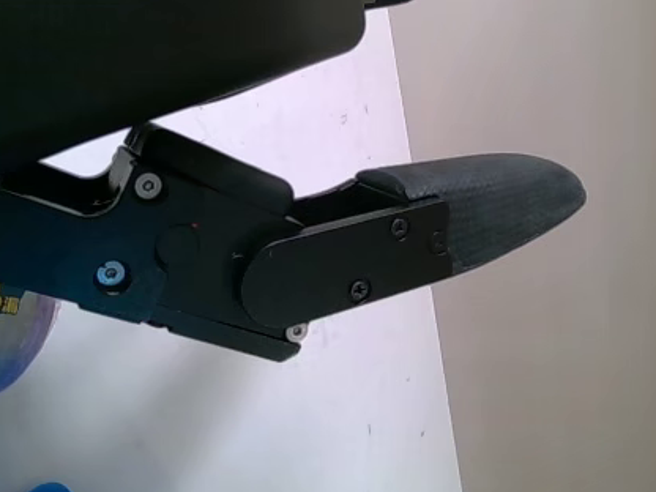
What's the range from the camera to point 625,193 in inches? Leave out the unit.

22.8

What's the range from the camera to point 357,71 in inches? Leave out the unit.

19.3

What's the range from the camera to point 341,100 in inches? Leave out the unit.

18.3

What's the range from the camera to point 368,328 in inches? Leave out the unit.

20.7

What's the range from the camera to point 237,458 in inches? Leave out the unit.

13.7

